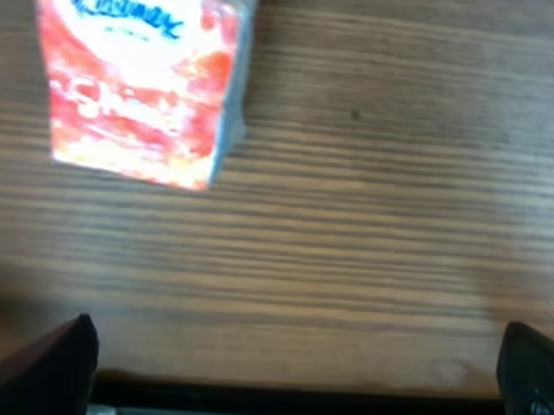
**Question:** Give the sideways, vertical and forward/back distances from the fingertips to the packet.
**Answer:** 3.8 cm left; 6.0 cm up; 5.0 cm forward

